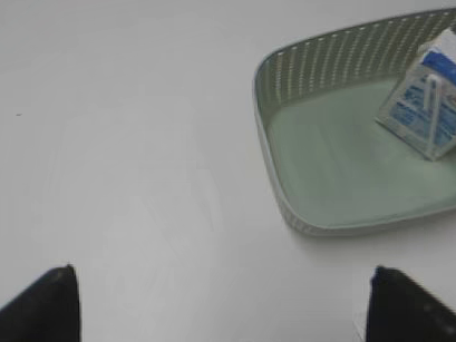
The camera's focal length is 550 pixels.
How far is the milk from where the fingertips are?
roughly 34.9 centimetres
